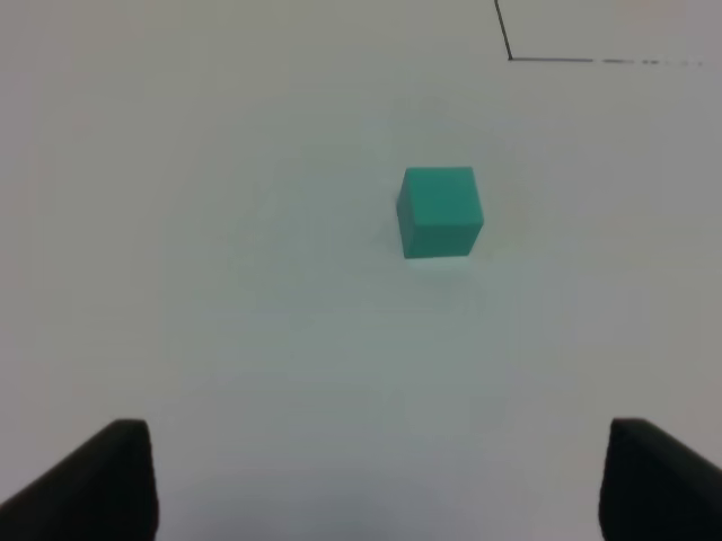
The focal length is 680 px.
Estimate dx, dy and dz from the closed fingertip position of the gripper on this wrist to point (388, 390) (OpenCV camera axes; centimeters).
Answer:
(0.8, 3.2, 24.2)

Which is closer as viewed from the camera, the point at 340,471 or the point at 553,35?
the point at 340,471

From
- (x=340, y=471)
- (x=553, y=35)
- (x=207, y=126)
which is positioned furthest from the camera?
(x=553, y=35)

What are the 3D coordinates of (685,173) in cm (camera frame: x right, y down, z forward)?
(22.0, -7.0, 47.7)

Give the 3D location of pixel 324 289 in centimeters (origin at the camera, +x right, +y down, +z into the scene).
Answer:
(-2.5, 0.8, 39.4)

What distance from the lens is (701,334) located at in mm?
408

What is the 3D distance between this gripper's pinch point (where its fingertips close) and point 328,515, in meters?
0.224

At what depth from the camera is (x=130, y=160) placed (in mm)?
427

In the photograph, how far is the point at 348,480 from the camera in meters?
0.339

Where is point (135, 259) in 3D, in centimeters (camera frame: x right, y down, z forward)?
(-13.1, -0.9, 38.9)

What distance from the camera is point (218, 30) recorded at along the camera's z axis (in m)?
0.500

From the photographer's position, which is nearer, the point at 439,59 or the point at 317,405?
the point at 317,405

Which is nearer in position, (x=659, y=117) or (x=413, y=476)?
(x=413, y=476)

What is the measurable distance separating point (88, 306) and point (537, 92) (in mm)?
340

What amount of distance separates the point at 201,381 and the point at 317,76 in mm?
242

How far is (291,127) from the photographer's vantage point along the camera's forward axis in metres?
0.459

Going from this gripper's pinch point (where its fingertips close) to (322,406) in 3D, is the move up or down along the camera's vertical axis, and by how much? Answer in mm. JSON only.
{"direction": "down", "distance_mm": 39}

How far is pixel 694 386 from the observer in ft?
1.278

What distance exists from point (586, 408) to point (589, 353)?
0.112ft

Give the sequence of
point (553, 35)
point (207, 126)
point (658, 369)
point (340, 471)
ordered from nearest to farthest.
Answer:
point (340, 471)
point (658, 369)
point (207, 126)
point (553, 35)

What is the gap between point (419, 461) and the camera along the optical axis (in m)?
0.348

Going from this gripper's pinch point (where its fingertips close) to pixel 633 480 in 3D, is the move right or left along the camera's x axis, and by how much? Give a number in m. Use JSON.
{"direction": "right", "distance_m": 0.041}

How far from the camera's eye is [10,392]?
1.111ft

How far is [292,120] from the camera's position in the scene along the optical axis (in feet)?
1.519

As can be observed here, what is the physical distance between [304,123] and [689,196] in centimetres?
26.5

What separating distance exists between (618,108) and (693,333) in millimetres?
184

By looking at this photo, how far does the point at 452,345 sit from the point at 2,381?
23.3 centimetres
